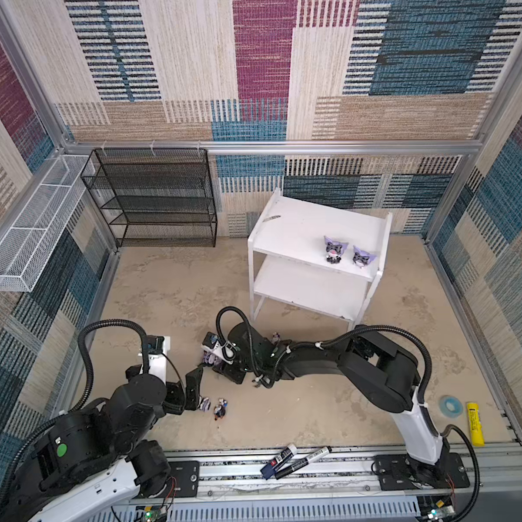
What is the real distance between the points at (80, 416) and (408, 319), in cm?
90.3
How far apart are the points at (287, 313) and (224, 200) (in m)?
0.449
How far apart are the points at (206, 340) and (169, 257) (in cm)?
47.5
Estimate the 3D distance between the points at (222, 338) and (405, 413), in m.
0.428
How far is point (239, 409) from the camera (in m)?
0.842
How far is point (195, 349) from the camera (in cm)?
95.7
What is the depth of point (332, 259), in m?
0.707
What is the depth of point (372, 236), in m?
0.765
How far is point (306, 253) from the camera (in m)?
0.740
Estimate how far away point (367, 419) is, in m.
0.833
